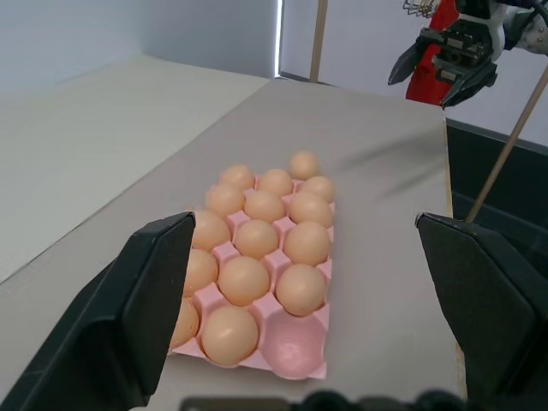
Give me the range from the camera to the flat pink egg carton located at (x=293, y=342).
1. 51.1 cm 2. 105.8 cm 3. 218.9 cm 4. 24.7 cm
4. 24.7 cm
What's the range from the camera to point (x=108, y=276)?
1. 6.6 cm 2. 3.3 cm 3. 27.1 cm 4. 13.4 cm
1. 6.6 cm
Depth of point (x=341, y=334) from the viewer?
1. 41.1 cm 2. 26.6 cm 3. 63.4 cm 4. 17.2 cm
2. 26.6 cm
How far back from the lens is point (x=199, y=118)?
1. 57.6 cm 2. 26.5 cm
1. 57.6 cm
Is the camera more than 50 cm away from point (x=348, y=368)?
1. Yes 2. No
2. No
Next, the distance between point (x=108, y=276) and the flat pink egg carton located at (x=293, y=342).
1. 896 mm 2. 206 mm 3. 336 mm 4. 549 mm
2. 206 mm
